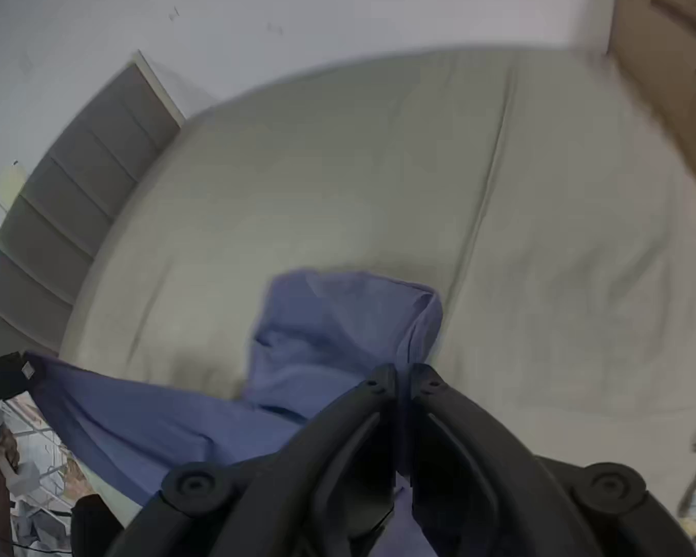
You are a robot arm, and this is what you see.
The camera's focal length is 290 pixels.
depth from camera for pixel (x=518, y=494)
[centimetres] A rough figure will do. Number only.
4
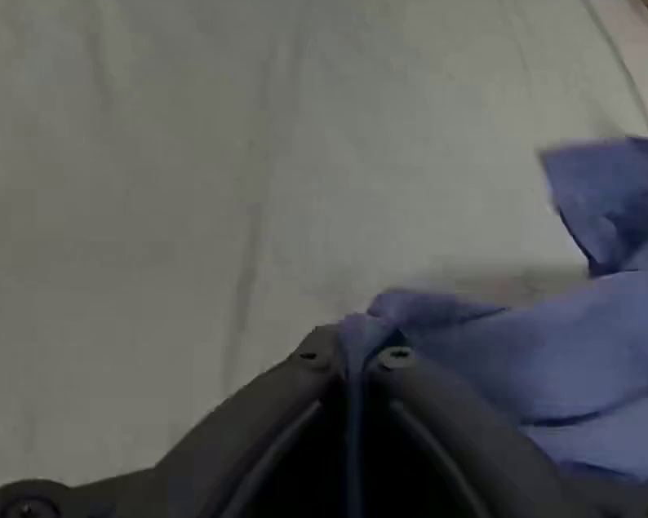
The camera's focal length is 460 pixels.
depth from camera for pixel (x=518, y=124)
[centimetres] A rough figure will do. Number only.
45
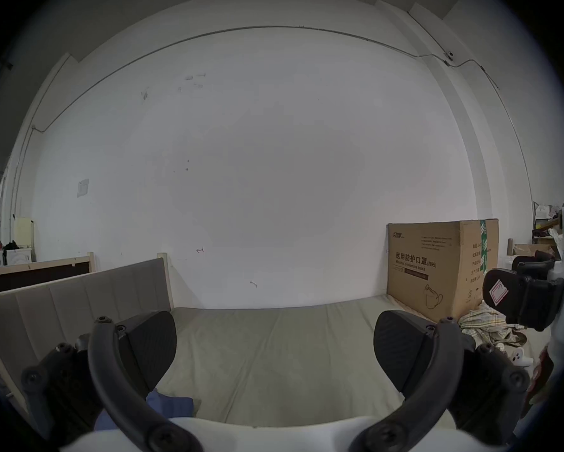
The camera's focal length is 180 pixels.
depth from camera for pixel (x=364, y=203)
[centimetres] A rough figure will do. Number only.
112
